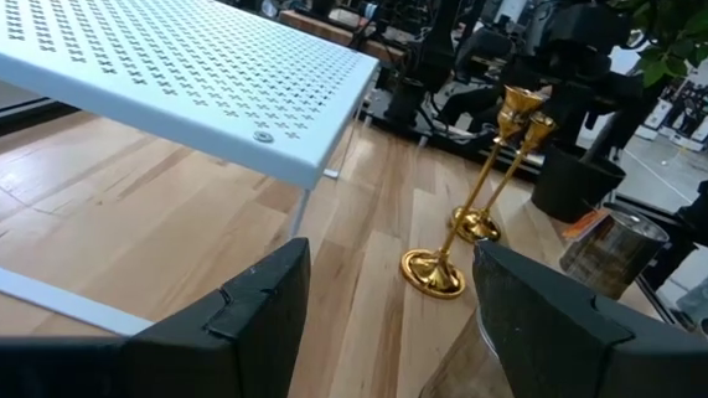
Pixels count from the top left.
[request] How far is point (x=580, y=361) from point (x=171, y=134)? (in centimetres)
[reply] 17.7 centimeters
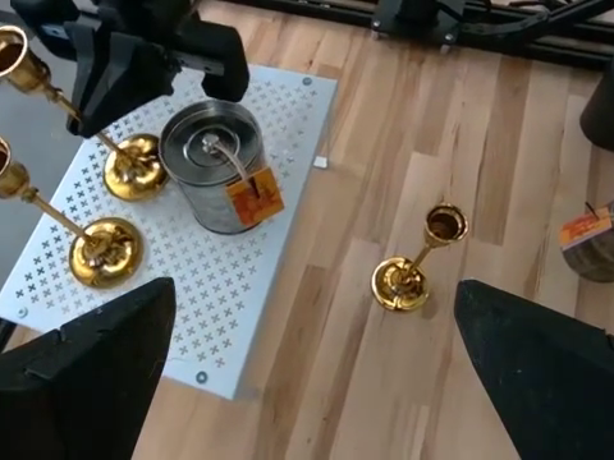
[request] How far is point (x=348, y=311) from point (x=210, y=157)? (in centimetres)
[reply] 27.6 centimeters
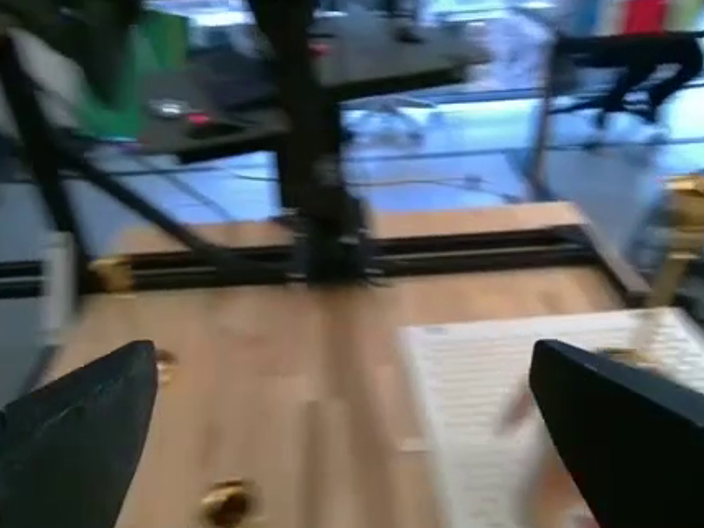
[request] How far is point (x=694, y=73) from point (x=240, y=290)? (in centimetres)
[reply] 302.7 centimeters
